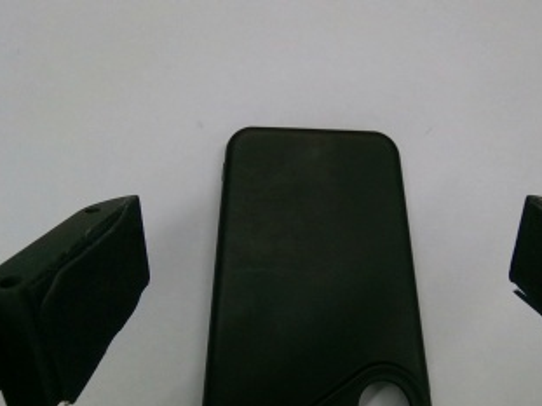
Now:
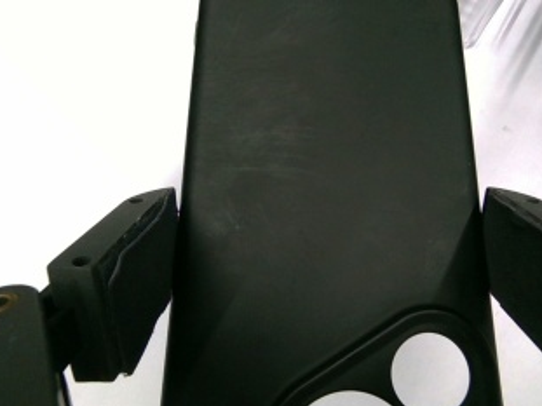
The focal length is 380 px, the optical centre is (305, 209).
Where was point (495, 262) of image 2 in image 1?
on the gripper
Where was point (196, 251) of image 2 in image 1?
moved
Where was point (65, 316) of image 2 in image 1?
on the gripper
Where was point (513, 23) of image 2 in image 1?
out of view
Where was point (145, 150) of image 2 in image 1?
out of view
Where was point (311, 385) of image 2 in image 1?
moved
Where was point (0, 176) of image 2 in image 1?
out of view
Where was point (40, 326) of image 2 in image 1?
on the gripper
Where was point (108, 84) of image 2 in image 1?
out of view
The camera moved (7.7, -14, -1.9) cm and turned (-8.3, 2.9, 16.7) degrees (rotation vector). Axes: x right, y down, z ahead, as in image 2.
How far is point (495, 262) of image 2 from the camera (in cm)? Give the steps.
In image 1: it moves with the camera, so can't triangulate
Depth by eye: about 8.6 cm
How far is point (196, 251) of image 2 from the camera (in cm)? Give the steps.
In image 1: it moved, so can't triangulate
Depth by eye: about 8.4 cm
